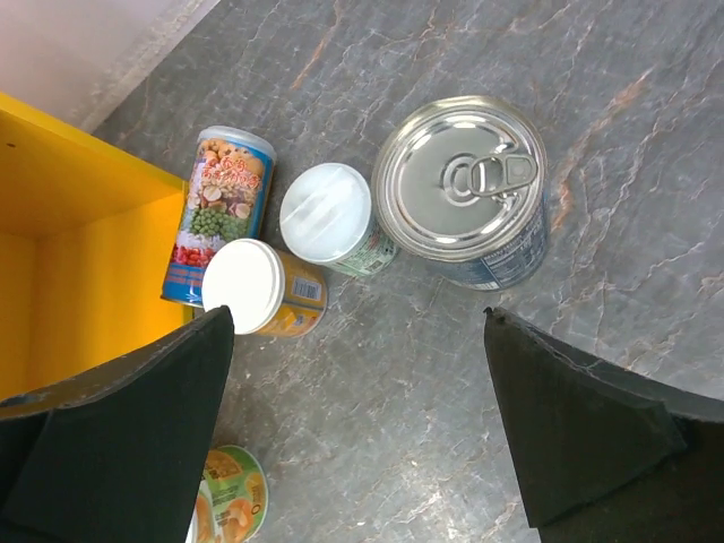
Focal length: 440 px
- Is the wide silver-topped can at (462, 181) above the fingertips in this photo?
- Yes.
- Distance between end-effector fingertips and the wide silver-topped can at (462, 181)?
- Roughly 10.4 cm.
